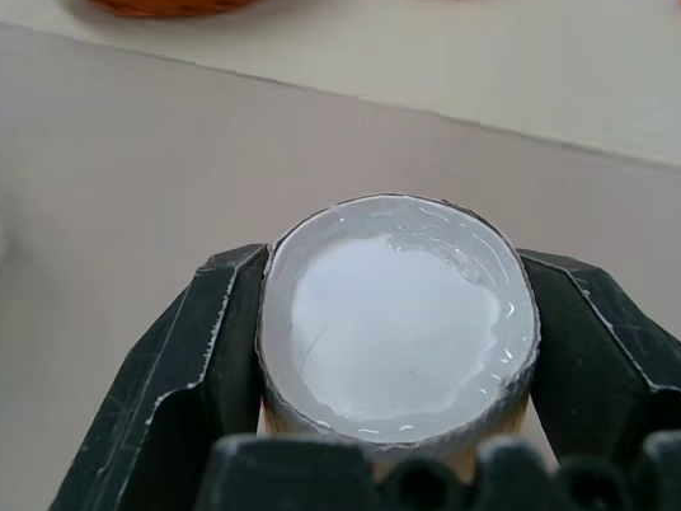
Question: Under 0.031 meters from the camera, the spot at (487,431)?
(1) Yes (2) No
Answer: 2

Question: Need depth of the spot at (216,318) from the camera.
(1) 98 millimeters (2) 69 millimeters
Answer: 2

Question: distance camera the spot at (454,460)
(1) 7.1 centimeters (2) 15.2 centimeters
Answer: 1

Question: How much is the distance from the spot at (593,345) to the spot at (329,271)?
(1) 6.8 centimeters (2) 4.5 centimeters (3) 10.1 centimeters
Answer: 2

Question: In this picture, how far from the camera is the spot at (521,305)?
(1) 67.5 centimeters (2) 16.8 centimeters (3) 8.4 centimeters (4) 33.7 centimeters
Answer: 3

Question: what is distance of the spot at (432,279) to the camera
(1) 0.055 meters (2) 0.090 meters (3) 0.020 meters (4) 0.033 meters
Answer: 2

